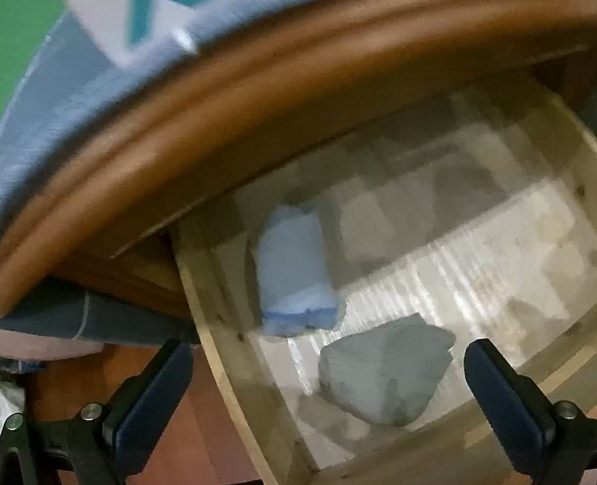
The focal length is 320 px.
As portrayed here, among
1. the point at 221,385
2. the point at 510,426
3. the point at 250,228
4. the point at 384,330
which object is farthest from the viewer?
the point at 250,228

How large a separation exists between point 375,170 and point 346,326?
147 millimetres

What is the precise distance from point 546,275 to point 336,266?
0.632 ft

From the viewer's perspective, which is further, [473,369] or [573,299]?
[573,299]

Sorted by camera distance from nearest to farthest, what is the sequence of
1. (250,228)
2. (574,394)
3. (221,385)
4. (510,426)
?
1. (510,426)
2. (574,394)
3. (221,385)
4. (250,228)

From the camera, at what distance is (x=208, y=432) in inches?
19.94

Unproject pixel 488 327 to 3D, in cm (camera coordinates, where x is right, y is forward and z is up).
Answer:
(15.5, 22.6, -7.0)

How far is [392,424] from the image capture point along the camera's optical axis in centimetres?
20.6

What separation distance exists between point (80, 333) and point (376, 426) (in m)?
0.230

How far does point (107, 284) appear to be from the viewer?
0.573ft

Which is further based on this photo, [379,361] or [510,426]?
[379,361]

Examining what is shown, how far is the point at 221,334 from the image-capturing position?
0.770ft

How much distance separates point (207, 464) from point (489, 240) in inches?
23.32

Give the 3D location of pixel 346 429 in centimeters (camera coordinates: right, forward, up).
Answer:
(3.6, 22.7, -15.1)

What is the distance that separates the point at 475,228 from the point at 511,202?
4.9cm

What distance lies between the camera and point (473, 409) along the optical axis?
0.200 m

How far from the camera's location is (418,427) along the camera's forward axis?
0.704 ft

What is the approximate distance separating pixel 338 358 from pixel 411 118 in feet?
0.805

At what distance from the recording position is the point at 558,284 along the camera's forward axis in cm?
21.7

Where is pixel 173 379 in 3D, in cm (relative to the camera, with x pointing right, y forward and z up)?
(-4.1, 9.2, -4.3)

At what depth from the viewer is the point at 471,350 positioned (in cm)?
9.4

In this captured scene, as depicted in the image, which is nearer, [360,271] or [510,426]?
[510,426]

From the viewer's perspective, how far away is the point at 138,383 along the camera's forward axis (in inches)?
3.13
